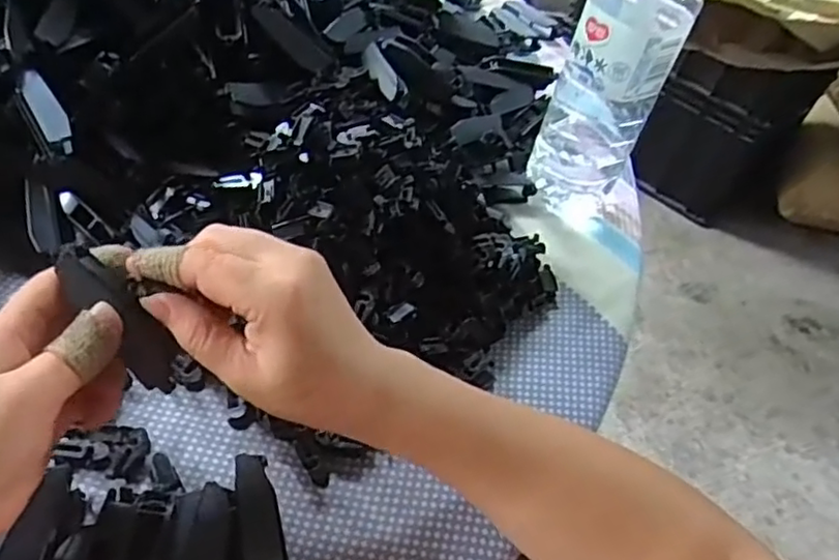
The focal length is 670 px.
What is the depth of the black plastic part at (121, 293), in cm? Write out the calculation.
Endpoints: (58, 255), (175, 386)
True size ≈ 7.8 cm
Apparent size = √((175 − 58)² + (386 − 255)²) = 176 px
Distance from the camera = focal length × true size / apparent size = 670 × 7.8 / 176 = 29.7 cm
